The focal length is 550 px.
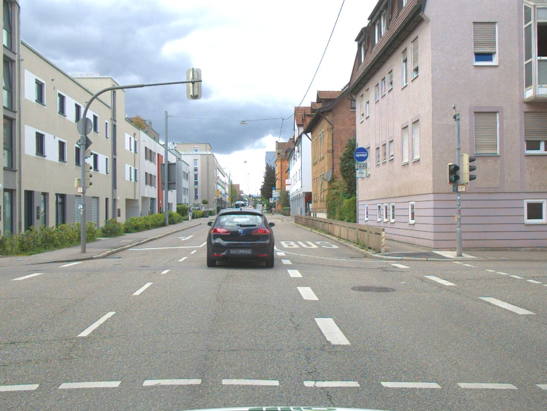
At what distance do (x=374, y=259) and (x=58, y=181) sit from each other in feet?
77.8

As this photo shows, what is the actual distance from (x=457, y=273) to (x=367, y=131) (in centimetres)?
1625

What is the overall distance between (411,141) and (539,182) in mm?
4605

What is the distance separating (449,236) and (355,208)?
522 inches

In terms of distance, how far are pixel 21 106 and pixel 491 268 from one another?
24356mm

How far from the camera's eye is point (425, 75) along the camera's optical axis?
1916 centimetres

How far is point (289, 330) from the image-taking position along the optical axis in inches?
274

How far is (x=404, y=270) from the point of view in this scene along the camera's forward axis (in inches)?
545

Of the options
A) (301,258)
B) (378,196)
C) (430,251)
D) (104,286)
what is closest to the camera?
(104,286)

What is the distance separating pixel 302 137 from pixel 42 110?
37.0 m

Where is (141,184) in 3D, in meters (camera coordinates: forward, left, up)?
(59.79, 14.35, 2.23)

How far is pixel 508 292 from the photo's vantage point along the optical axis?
33.1 ft

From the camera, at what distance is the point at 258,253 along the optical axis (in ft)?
43.0

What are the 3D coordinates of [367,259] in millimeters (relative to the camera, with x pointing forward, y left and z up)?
(17357, -2928, -1615)

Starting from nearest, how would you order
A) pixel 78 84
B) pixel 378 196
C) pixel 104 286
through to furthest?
pixel 104 286 < pixel 378 196 < pixel 78 84

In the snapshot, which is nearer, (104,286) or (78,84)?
(104,286)

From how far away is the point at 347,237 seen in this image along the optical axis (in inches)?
976

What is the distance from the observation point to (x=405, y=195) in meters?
21.8

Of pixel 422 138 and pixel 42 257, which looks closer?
pixel 42 257

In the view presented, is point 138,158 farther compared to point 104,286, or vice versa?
point 138,158

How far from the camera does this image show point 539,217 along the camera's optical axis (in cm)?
1855

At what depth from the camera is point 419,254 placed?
17.3 meters

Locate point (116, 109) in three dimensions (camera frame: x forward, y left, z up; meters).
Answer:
(49.31, 14.13, 8.20)
